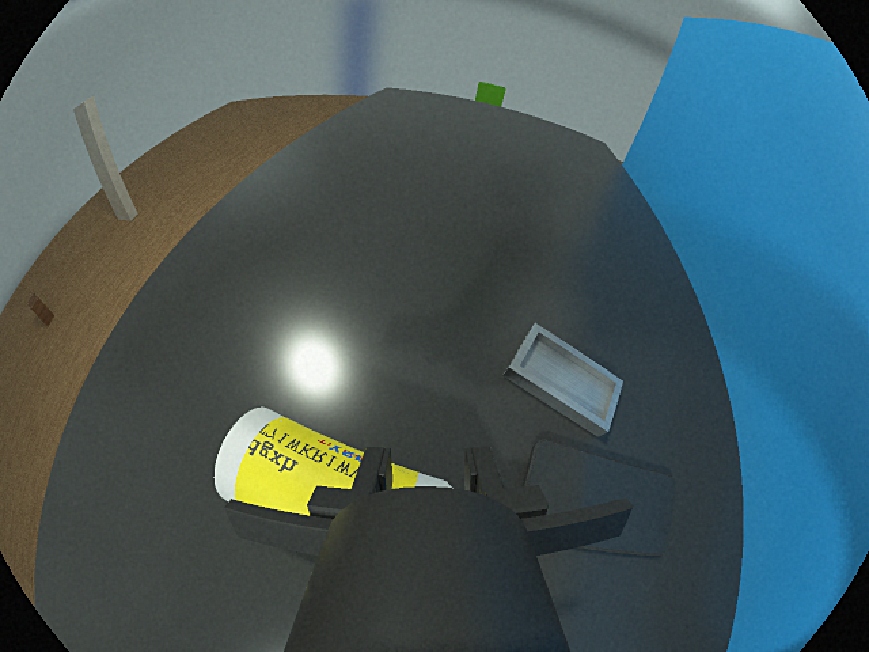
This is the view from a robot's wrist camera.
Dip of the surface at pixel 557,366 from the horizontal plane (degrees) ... 0
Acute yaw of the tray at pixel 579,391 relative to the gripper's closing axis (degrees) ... 35
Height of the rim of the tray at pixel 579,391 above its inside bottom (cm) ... 0.8
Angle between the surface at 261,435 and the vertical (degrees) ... 64
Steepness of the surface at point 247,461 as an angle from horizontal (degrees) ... 3
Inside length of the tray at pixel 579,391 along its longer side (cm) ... 8.7
